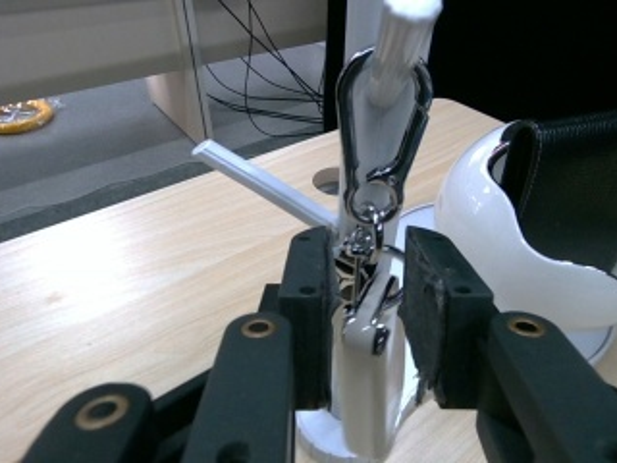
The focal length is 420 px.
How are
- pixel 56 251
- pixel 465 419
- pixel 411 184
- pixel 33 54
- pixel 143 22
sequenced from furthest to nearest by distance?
pixel 143 22
pixel 33 54
pixel 411 184
pixel 56 251
pixel 465 419

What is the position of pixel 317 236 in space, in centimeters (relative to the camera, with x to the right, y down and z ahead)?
(0.2, 0.1, 10.6)

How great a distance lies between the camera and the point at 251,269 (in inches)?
12.56

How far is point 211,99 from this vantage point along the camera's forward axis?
2.085 metres

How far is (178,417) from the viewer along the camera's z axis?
6.6 centimetres

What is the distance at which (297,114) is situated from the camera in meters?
1.979

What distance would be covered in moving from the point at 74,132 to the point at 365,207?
206.9 centimetres

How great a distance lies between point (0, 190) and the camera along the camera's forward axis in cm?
152.8

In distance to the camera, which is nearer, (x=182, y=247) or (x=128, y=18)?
(x=182, y=247)

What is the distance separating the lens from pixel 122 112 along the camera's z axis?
2.003m

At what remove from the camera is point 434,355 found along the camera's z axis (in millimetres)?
80

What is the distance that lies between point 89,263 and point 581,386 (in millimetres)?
338

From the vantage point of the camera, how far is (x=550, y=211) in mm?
209

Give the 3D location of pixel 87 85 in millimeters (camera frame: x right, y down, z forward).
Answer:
(-712, -471, 1392)

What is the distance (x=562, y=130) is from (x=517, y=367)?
169 millimetres

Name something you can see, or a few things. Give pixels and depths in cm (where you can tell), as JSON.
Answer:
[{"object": "post", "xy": [402, 39]}, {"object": "thin side peg", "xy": [263, 184], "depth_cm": 13.2}, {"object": "black wallet", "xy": [589, 184], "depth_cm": 20.7}, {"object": "silver carabiner", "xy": [382, 126]}]

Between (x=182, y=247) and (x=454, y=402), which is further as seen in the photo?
(x=182, y=247)

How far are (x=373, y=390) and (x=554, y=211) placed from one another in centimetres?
15.5
